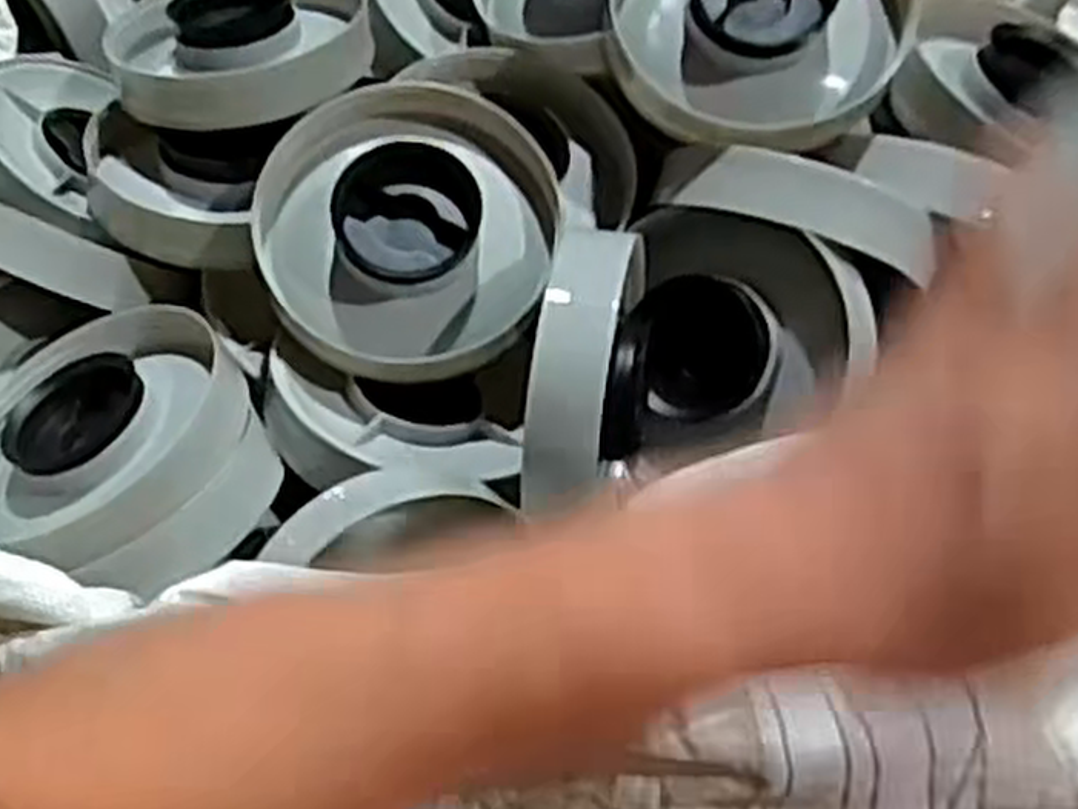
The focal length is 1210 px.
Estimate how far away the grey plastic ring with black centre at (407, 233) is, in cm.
63.0
